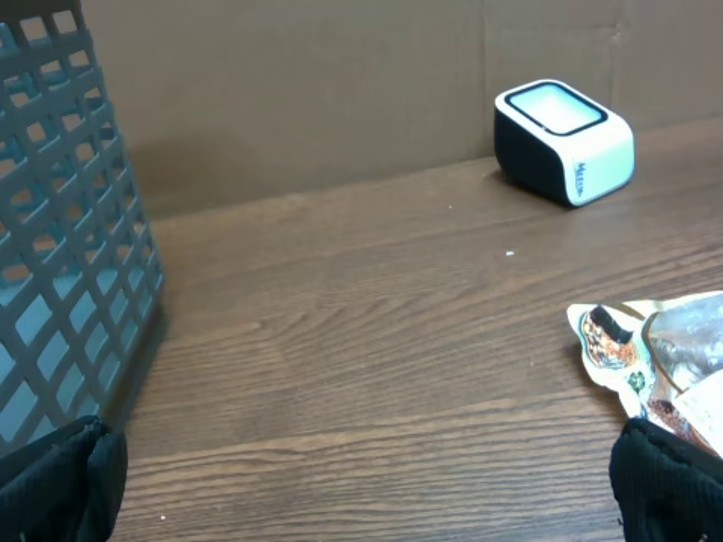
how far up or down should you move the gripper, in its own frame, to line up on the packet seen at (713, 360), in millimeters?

down 79

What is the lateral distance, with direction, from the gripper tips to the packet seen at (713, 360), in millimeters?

right 187

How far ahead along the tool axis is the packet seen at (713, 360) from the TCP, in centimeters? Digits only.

13.5

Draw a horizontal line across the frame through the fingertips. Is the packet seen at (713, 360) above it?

yes

